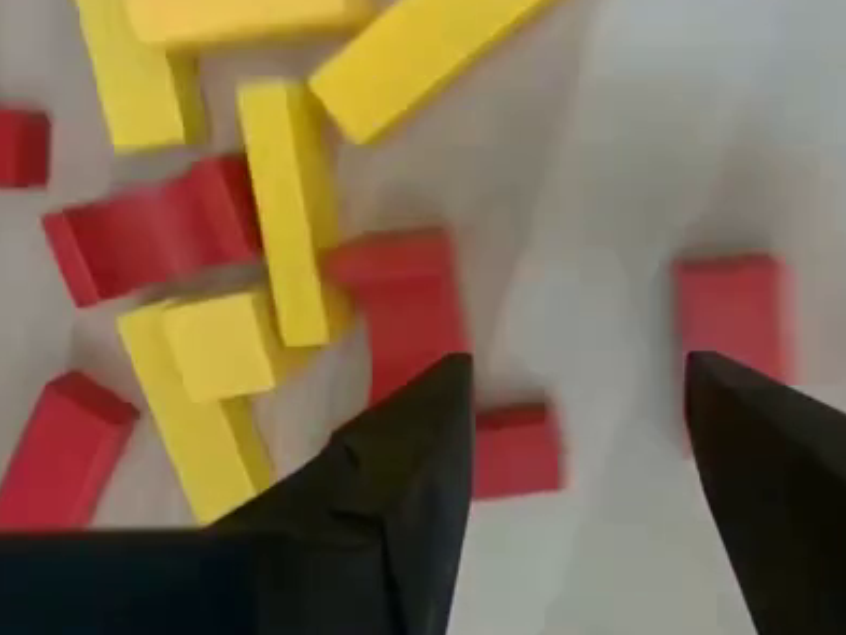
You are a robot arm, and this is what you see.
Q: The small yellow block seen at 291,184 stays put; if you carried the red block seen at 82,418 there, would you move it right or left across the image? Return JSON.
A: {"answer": "right"}
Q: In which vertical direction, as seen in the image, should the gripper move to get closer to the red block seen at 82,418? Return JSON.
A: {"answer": "down"}
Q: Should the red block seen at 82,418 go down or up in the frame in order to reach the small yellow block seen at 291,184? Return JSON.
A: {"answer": "up"}
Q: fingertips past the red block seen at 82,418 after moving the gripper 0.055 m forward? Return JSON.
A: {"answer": false}
